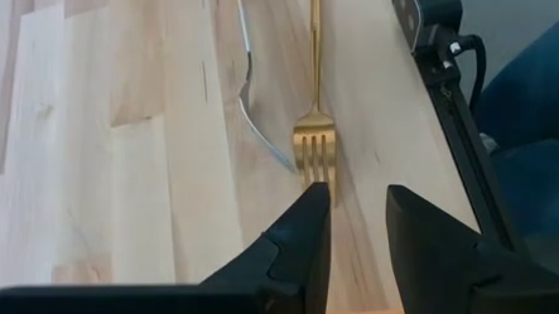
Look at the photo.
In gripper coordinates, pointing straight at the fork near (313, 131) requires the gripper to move down.
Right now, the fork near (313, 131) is 0.154m from the gripper tips.
